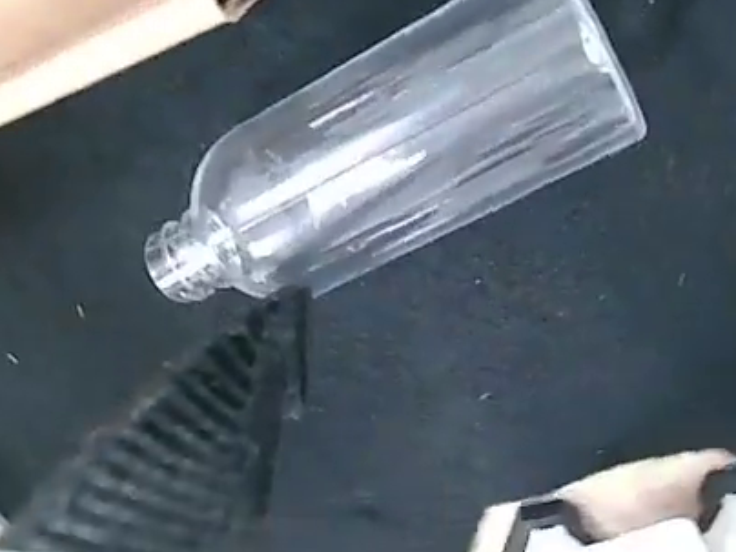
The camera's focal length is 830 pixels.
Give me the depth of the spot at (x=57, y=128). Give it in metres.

From the lens, the spot at (x=57, y=128) is about 0.204 m away.

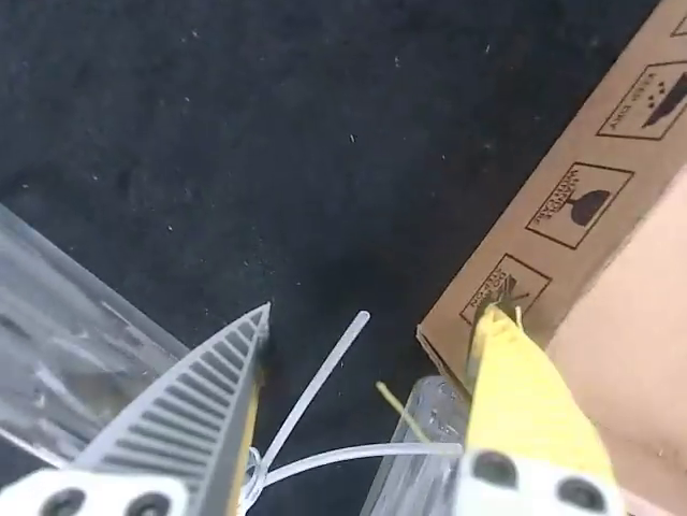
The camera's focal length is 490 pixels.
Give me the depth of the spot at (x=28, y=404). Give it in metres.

From the lens, the spot at (x=28, y=404) is about 0.143 m away.

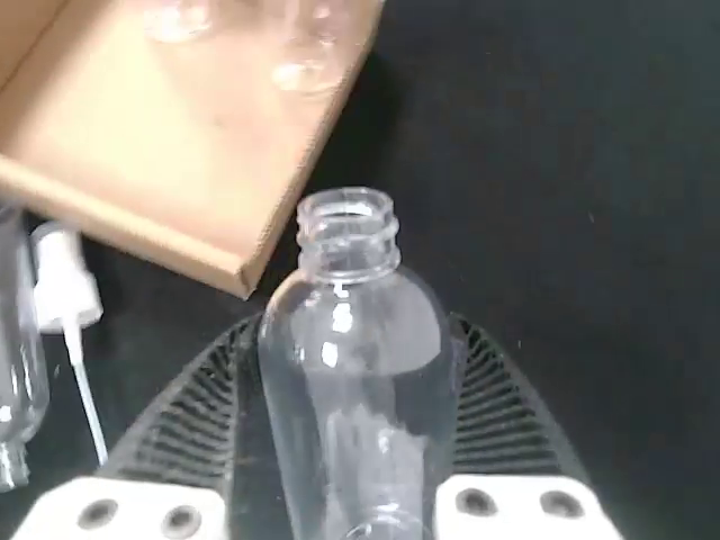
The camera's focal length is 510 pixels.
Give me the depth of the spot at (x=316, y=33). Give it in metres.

From the lens, the spot at (x=316, y=33) is about 0.262 m away.

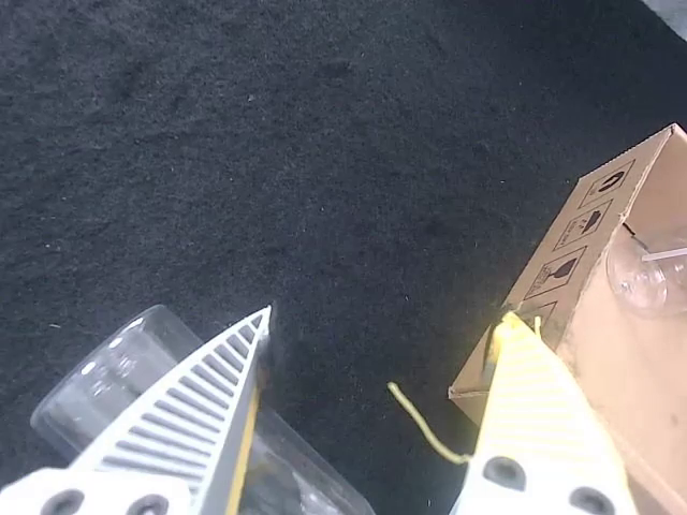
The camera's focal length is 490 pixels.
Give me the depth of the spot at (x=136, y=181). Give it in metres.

From the lens, the spot at (x=136, y=181) is about 0.172 m away.

